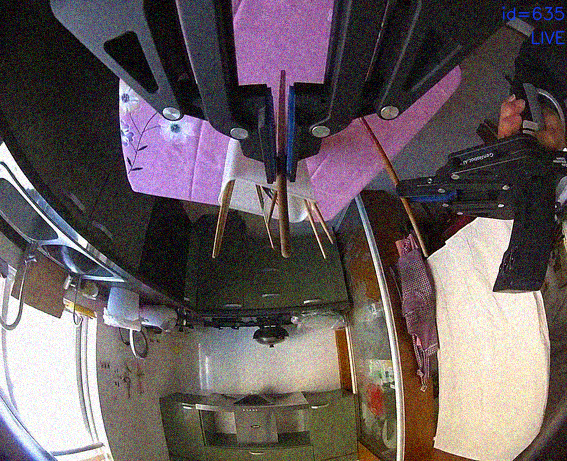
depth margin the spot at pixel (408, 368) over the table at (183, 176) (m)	0.5
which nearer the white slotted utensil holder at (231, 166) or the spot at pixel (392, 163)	white slotted utensil holder at (231, 166)
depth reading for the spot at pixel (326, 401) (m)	1.4
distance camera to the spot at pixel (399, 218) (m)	2.1
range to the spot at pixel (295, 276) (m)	1.8
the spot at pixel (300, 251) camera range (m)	2.0
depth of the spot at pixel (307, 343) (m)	2.0
